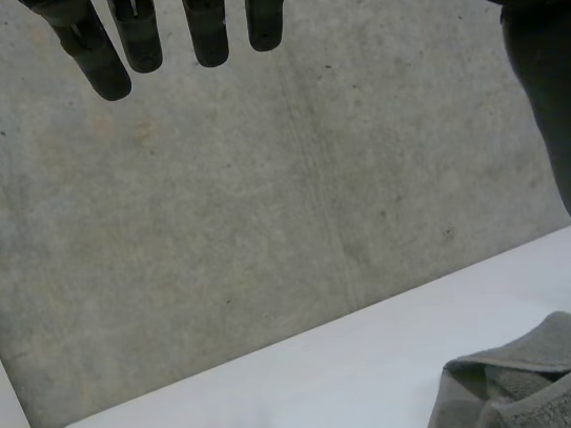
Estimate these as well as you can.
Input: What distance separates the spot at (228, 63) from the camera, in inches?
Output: Roughly 26.1 inches
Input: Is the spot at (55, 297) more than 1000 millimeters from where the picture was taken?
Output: No
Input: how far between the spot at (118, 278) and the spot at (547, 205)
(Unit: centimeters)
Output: Roughly 81.0 centimeters
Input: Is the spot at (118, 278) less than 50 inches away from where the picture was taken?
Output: Yes
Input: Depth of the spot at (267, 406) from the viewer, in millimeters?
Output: Roughly 556 millimeters
